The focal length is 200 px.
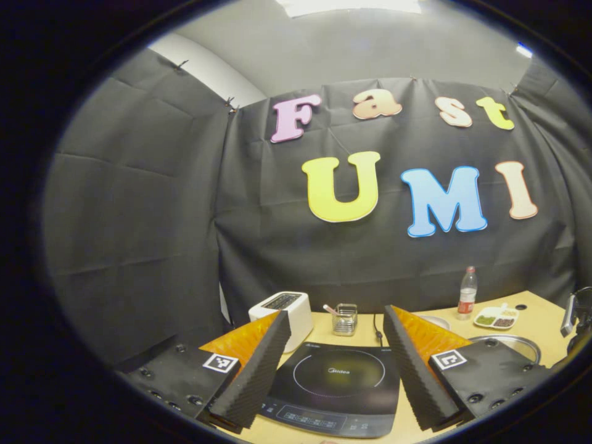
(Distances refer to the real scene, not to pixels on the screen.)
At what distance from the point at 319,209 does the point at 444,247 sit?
57.5cm

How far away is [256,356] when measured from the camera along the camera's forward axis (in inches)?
3.19

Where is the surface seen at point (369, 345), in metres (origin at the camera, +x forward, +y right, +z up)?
(0.481, 0.215, -0.450)

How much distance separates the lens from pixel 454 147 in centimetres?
63.7

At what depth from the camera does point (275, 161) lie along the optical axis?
0.983 m

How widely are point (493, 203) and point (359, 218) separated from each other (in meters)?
0.652

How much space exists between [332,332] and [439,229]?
2.063ft

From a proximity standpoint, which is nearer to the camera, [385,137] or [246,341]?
[246,341]

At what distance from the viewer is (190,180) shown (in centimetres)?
92.4

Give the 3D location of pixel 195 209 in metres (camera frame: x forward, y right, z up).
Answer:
(0.932, -0.526, 0.075)

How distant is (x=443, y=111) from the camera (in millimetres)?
659

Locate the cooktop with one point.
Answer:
(337, 385)

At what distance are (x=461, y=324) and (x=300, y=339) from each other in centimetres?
58.0

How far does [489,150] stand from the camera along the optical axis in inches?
21.50

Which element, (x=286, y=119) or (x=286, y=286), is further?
(x=286, y=119)

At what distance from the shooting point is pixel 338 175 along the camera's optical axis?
0.844 meters

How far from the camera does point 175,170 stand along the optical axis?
2.774 feet

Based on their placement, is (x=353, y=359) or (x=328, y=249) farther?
(x=328, y=249)
